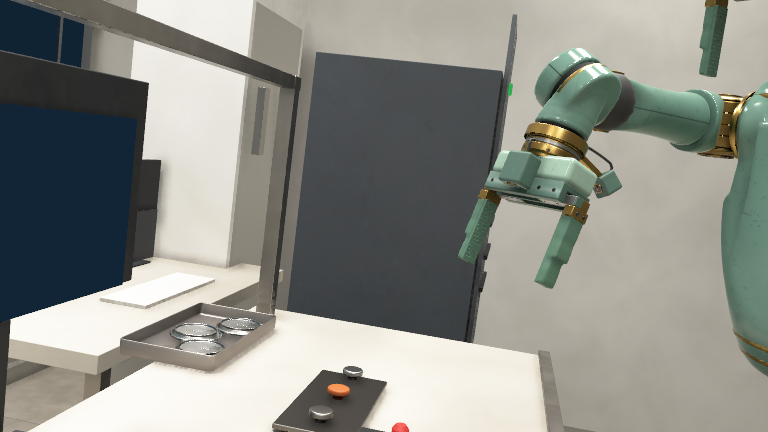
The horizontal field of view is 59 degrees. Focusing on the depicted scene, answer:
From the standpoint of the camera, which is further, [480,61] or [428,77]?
[480,61]

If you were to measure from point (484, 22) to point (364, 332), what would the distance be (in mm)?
1958

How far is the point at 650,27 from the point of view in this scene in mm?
2929

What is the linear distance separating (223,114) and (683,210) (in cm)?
197.6

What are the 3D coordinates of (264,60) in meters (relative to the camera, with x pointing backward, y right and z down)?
(-2.604, -0.457, -0.594)

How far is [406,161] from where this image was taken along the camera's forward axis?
5.939 ft

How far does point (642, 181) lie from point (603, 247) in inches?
13.14

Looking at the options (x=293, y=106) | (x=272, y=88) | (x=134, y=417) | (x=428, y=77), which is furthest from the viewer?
(x=272, y=88)

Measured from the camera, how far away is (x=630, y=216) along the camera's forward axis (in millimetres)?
3003

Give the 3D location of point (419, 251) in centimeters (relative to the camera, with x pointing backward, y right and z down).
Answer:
(-182.2, 9.5, 9.5)

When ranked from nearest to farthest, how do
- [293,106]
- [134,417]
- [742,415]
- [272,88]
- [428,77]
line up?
1. [134,417]
2. [293,106]
3. [428,77]
4. [272,88]
5. [742,415]

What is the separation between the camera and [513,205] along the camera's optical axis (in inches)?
121.85

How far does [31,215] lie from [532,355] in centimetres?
111.7

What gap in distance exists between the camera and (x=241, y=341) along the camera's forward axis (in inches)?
50.49

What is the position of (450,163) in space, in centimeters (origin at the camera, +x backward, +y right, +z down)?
(-178.9, 17.5, -13.8)

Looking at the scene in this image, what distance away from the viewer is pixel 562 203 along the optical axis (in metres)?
0.696

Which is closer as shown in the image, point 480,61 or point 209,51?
point 209,51

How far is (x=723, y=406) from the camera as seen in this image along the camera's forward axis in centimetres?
299.0

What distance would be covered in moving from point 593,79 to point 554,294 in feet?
8.175

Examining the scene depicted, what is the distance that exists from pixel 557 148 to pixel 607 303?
8.242 ft

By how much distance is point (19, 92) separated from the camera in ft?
2.223

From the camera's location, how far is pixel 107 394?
102.4cm

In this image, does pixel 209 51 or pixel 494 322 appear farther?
pixel 494 322
